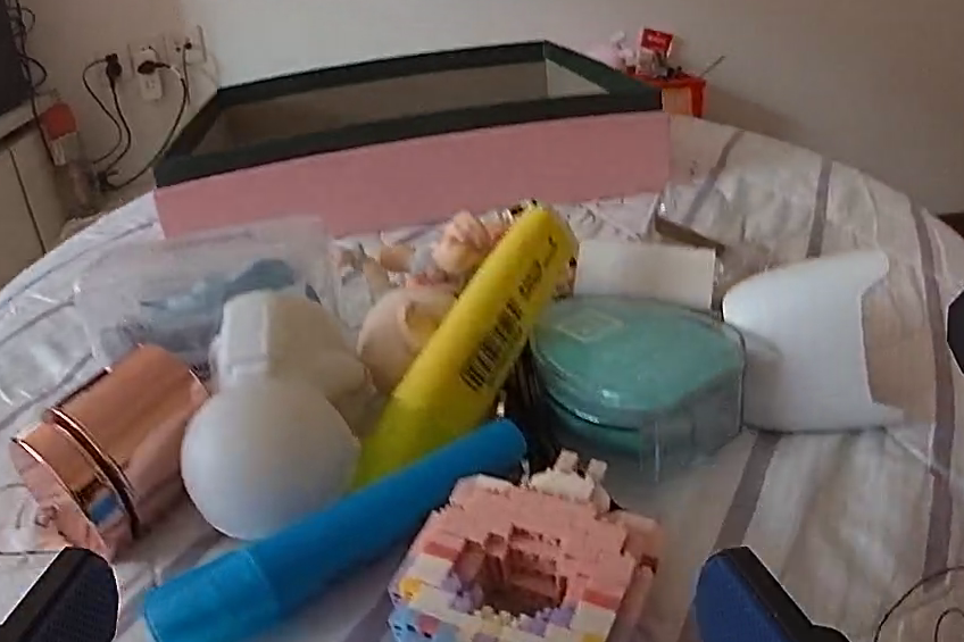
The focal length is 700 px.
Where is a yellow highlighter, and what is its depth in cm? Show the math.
Location: (451, 385)
Edge pixels: (433, 334), (504, 382)
Size in the image = √((504 - 433)² + (382 - 334)²) = 86 px
Physical size ≈ 2.5 cm
Distance from the camera = focal length · physical size / size in the image = 700 · 2.5 / 86 = 20.3 cm
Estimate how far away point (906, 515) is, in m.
0.15
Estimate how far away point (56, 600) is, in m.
0.09
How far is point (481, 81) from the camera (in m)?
0.55
